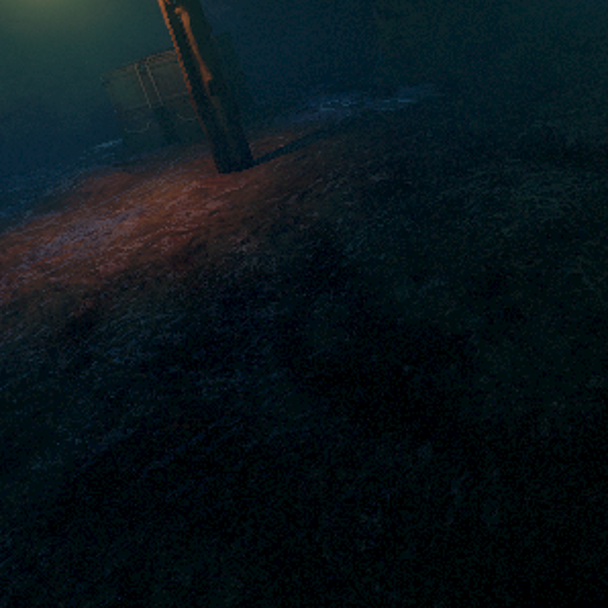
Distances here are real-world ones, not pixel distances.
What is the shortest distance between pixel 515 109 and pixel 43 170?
10.9m

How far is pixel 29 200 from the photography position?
12.1m

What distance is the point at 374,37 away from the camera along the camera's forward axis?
13013 millimetres

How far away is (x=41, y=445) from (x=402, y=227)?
3.23 m

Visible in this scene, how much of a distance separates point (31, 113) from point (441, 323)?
14.3m

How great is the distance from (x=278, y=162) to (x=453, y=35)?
3984 mm

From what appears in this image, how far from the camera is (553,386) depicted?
3639 mm

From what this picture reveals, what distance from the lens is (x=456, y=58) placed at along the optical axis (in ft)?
33.8

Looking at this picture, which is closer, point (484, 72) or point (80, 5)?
point (484, 72)

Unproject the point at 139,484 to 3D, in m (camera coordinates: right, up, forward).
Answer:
(-0.93, -0.97, 3.96)

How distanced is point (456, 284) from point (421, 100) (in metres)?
6.13

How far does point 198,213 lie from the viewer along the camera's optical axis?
8.02 metres

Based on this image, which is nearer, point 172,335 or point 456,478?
point 456,478

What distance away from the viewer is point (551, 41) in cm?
951

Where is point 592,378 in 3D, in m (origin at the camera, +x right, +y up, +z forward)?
(1.51, -0.35, 3.62)

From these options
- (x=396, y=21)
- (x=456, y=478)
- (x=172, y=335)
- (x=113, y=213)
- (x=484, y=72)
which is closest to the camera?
(x=456, y=478)

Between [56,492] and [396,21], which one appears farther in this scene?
[396,21]

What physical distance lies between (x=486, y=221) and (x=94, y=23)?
13.8 m

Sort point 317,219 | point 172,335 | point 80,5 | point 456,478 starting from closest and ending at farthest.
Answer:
1. point 456,478
2. point 172,335
3. point 317,219
4. point 80,5

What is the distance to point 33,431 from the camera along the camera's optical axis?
4649 mm

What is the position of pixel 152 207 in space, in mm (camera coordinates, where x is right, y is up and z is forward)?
(-2087, 1365, 8834)

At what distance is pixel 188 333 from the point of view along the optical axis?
5436 millimetres

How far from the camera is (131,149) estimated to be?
12.8m
